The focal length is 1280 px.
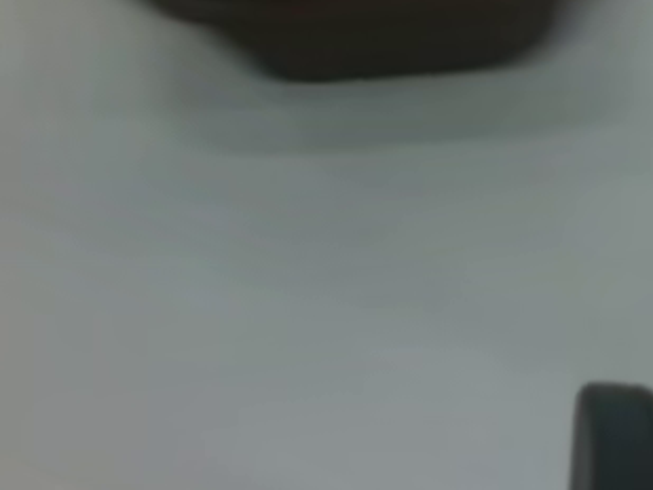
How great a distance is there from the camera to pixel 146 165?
1.717 ft

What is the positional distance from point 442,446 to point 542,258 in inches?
3.33

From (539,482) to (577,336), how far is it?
0.189ft

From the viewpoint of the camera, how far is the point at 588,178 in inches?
20.18

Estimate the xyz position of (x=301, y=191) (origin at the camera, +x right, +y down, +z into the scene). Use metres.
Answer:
(-0.010, -0.022, 0.515)

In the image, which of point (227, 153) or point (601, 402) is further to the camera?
point (227, 153)

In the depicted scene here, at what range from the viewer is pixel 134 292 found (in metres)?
0.499

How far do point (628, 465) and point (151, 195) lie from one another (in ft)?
1.365

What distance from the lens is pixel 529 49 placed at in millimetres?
525

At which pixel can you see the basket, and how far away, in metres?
(366, 11), 0.439 metres

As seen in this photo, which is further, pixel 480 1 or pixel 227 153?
pixel 227 153

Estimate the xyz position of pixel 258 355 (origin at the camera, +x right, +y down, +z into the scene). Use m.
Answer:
(-0.025, 0.041, 0.486)

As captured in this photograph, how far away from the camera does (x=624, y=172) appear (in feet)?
1.685

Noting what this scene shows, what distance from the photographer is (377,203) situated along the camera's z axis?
20.14 inches

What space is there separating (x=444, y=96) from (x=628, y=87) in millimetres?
77

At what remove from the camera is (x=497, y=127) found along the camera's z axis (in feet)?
1.721

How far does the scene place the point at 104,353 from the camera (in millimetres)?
489
